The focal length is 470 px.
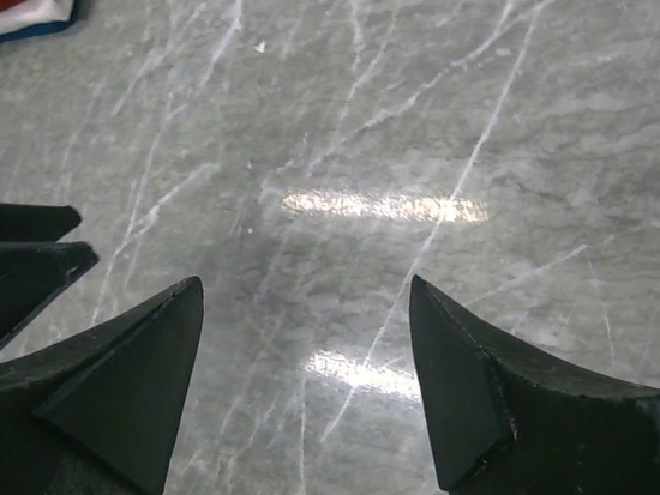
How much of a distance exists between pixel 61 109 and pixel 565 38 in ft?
1.73

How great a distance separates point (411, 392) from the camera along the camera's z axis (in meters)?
0.32

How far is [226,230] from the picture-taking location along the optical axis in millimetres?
408

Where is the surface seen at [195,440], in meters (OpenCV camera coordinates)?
(-0.118, 0.168, 0.412)

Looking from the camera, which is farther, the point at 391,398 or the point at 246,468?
the point at 246,468

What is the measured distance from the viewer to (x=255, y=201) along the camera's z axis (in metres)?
0.40

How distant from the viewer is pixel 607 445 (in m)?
0.05

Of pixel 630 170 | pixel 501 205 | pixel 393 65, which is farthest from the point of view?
pixel 393 65

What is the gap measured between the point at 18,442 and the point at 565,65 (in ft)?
1.05

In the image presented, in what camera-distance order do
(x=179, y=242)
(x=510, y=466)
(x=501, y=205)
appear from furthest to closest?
(x=179, y=242) → (x=501, y=205) → (x=510, y=466)

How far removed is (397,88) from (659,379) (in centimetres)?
24.0

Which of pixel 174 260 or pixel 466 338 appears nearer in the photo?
pixel 466 338

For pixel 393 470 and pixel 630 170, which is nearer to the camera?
pixel 630 170

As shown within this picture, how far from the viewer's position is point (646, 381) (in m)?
0.26

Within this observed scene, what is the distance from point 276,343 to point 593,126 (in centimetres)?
26.6

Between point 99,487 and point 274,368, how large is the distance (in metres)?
0.30

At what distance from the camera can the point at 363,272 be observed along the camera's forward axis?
344 mm

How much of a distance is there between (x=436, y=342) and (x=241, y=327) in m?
0.30

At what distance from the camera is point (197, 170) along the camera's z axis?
0.43 metres

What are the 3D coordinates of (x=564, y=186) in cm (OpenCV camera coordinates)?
(14.0, -3.7, 28.3)

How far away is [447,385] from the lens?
0.343 ft

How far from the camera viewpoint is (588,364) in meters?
0.27

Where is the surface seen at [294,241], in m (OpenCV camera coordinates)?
(-0.028, -0.005, 0.373)
